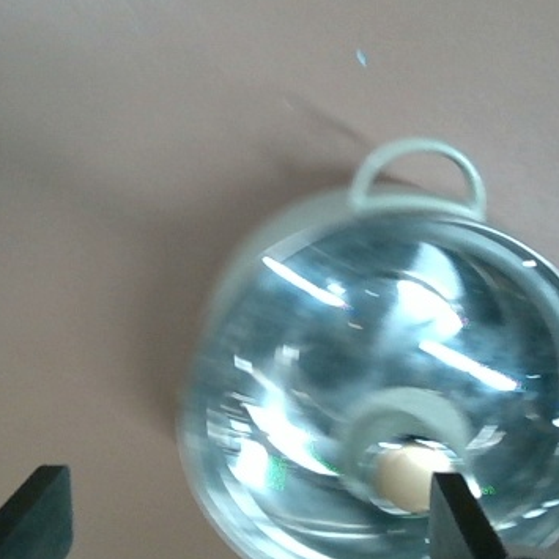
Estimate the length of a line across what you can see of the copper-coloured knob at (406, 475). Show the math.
True span ≈ 3.1 cm
Edges: (391, 503), (424, 446)
Span in the image = √((424 - 391)² + (503 - 446)²) = 66 px
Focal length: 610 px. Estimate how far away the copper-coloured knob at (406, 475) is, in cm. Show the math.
Depth = focal length × true span / span in the image = 610 × 3.1 / 66 = 28.7 cm
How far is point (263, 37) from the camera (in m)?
0.422
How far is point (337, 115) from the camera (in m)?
0.434
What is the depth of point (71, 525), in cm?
15.0
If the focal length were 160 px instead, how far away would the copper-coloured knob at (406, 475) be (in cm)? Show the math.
Depth = focal length × true span / span in the image = 160 × 3.1 / 66 = 7.5 cm
